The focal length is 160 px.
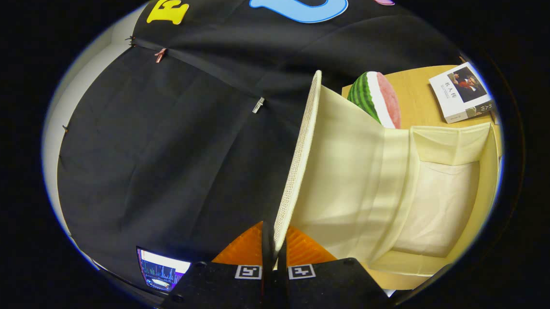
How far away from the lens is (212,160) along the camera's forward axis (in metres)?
0.723

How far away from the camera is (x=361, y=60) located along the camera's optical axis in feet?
1.512

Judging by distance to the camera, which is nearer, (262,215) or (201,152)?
(201,152)

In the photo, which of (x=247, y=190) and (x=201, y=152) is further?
(x=247, y=190)

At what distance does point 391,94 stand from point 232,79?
30.28 inches

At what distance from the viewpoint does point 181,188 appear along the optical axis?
638 millimetres

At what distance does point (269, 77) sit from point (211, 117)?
37.9cm

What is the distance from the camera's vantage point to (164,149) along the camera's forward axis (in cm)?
61.7

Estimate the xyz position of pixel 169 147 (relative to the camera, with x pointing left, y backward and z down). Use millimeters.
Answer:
(497, -629, -41)

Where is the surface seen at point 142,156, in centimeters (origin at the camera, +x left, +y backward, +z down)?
(62.9, -55.7, 0.4)

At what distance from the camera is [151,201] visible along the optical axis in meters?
0.551

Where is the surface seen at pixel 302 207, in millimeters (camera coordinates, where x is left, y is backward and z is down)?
(-30, -159, 65)

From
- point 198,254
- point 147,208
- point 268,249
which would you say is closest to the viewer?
point 268,249

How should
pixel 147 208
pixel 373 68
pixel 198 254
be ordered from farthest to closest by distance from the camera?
pixel 198 254 → pixel 147 208 → pixel 373 68

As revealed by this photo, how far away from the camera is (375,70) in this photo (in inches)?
18.65

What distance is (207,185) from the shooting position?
27.49 inches

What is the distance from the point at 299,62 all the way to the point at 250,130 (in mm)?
470

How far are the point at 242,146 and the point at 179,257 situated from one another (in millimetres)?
801

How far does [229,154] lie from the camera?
2.512ft

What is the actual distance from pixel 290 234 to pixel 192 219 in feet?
2.388

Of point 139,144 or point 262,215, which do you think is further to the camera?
point 262,215

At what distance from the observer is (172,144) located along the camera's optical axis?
63.8cm

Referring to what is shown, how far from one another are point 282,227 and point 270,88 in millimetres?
837
